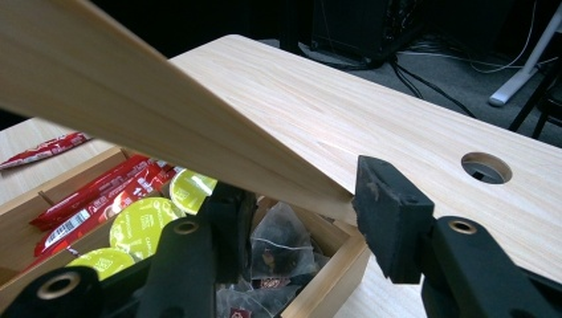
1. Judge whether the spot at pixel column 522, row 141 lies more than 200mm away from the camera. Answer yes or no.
Yes.
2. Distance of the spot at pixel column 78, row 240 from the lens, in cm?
20.2cm.
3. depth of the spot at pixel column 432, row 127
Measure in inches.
14.9in.
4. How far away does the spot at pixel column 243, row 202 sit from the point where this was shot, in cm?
7.7cm.
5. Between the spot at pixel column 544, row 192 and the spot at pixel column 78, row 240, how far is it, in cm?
42.5cm.
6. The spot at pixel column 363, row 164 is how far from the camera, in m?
0.095m.
